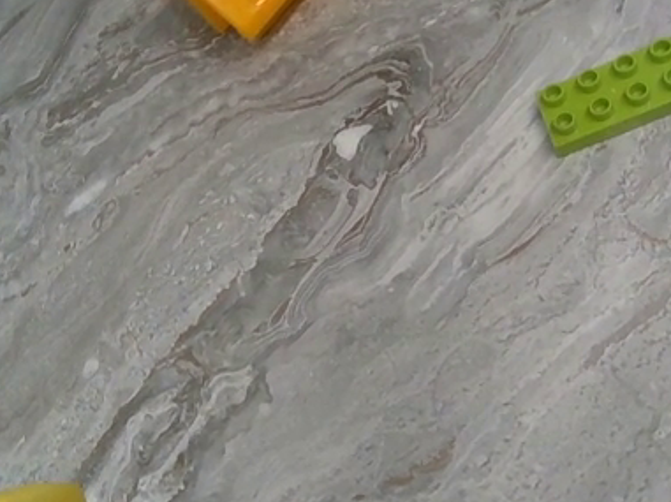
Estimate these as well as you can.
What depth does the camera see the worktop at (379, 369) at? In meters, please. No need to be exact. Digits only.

0.29

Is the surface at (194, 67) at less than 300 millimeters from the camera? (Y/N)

N

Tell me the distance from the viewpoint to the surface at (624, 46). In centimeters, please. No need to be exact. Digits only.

30

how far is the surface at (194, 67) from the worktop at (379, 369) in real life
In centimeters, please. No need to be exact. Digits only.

24

